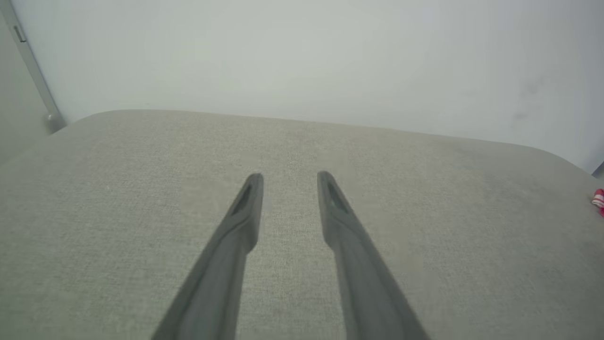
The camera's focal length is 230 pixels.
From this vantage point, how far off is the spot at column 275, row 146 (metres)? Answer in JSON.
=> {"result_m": 0.378}
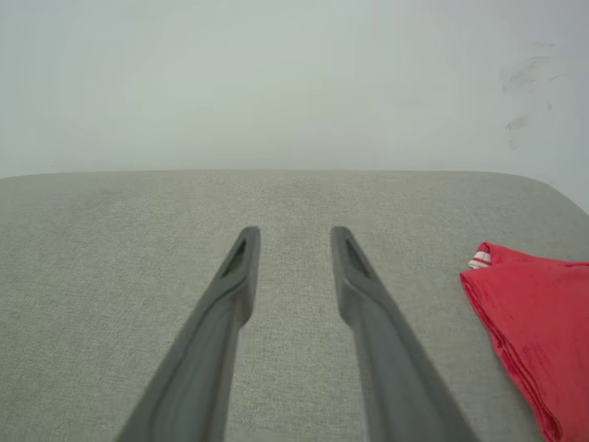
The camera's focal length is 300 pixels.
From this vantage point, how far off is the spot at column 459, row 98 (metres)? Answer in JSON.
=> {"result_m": 0.580}
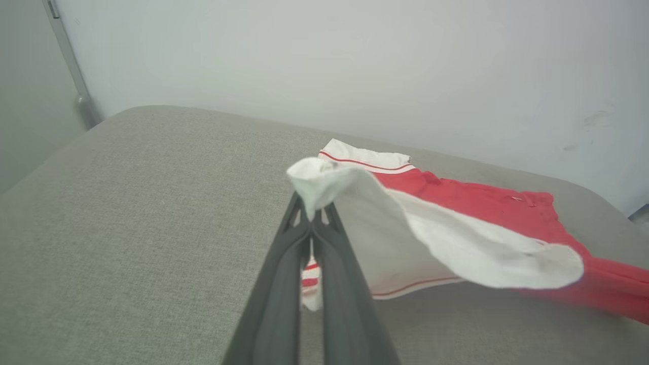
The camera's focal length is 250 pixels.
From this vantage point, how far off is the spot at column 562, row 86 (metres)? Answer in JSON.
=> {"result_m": 0.609}
